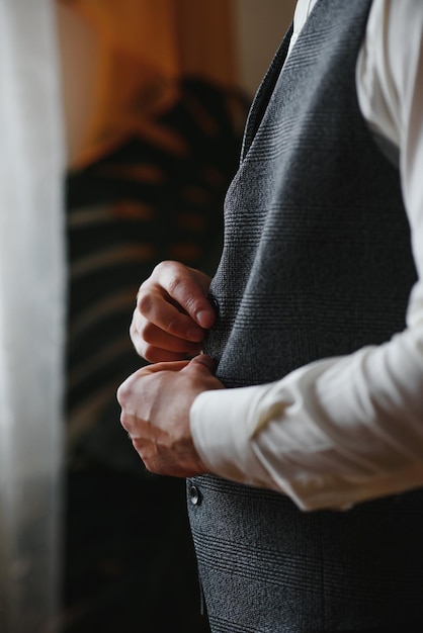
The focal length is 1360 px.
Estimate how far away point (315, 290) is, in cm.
114.2
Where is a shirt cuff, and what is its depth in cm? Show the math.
Pixel: (228, 434)
Edge pixels: (217, 389), (242, 482)
Span in pixels = √((242 - 217)² + (482 - 389)²) = 96 px
True span ≈ 7.8 cm
Depth = focal length × true span / span in pixels = 1360 × 7.8 / 96 = 110.5 cm
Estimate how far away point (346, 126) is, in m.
1.102
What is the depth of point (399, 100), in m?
1.042
